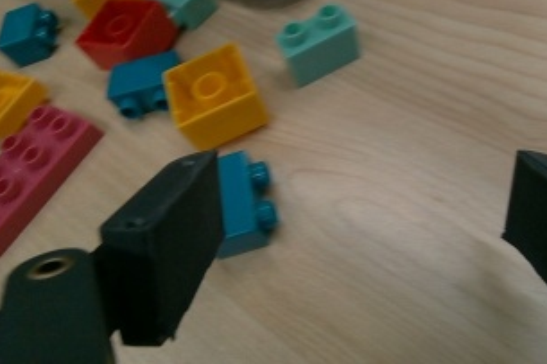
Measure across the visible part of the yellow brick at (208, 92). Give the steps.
Real span ≈ 3.5 cm
Endpoints: (194, 60), (230, 138)
Apparent span = √((230 - 194)² + (138 - 60)²) = 86 px
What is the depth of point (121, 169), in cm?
16.5
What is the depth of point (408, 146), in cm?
14.5
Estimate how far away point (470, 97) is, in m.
0.15
